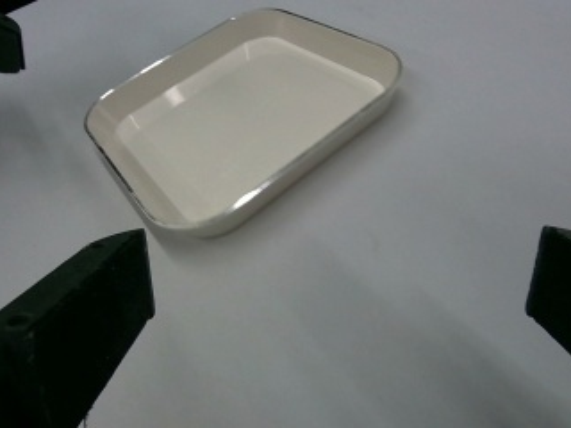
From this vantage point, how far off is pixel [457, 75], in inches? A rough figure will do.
~8 inches
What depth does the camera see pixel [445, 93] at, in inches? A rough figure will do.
~8 inches
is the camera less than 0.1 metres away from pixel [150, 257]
No
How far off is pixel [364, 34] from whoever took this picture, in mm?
~254 millimetres
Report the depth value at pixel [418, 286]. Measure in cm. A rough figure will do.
~14 centimetres
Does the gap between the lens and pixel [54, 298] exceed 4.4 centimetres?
Yes
